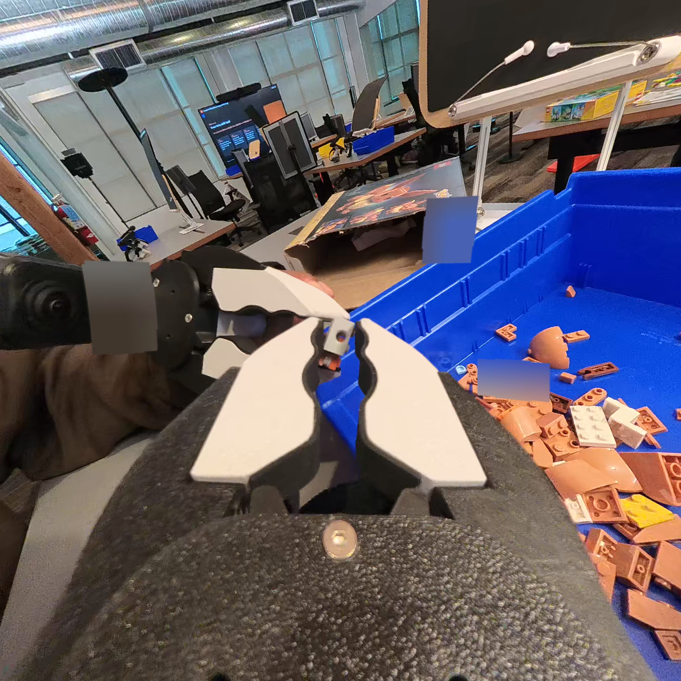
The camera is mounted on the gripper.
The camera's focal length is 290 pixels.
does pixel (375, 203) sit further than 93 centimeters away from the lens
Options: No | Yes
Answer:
No
